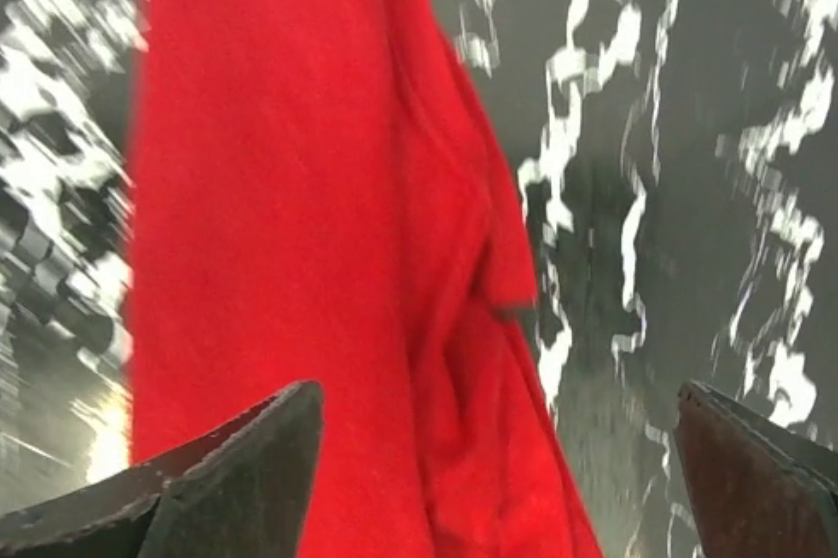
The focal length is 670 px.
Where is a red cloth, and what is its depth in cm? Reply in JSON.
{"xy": [328, 224], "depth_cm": 27.3}
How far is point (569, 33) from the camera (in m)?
0.31
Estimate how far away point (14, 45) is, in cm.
26.5
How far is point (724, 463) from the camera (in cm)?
11.9
